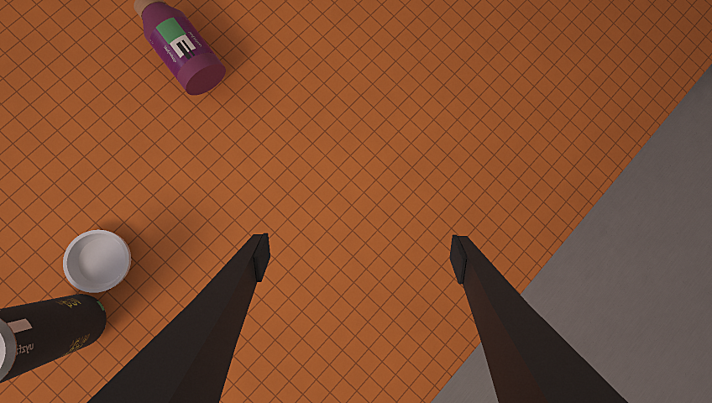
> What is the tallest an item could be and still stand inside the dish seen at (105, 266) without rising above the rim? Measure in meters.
0.012
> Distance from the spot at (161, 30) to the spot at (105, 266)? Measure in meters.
0.245
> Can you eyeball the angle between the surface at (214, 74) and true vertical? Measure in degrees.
0
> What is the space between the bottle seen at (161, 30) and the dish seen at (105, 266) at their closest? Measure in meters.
0.161
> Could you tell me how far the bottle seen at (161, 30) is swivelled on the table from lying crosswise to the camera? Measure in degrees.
52
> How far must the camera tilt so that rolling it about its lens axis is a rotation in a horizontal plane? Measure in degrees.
9
